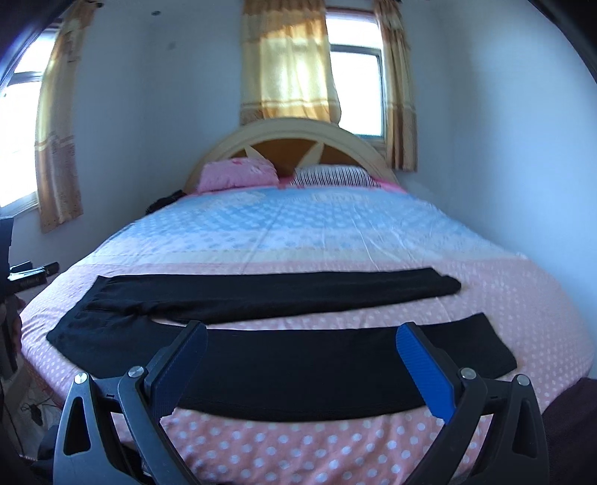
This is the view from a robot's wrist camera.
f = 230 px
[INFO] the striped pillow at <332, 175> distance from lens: 1507 mm
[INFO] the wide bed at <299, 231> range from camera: 708 mm
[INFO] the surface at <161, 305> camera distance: 339 mm
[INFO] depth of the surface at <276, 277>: 448 mm
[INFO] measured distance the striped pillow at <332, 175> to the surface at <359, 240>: 1010 mm
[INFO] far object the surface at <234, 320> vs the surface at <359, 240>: the surface at <359, 240>
